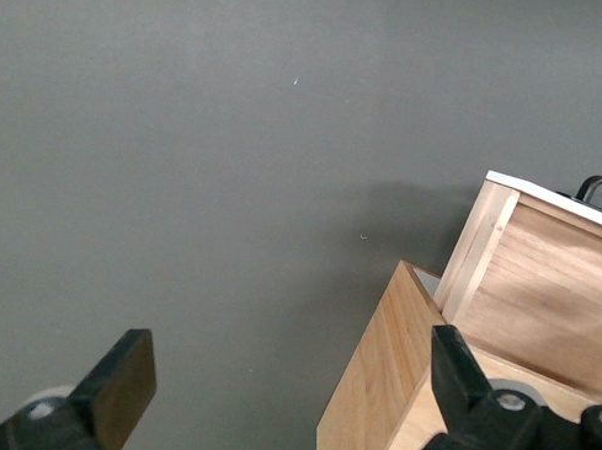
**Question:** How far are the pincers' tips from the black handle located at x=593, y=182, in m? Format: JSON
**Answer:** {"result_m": 0.369}

